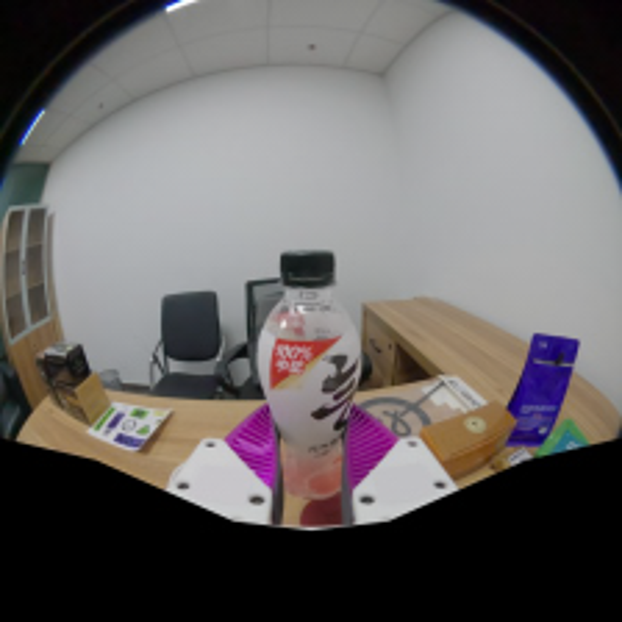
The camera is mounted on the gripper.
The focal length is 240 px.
pixel 126,298 depth: 1.40 m
lens-to-pixel 387,237 distance: 1.52 m
pixel 387,237–pixel 451,267 distance: 0.54 m
pixel 170,295 vs pixel 409,431 nearer: pixel 409,431
pixel 503,387 observed depth: 0.41 m
depth of pixel 126,284: 1.38 m
pixel 451,267 depth (from camera): 1.12 m
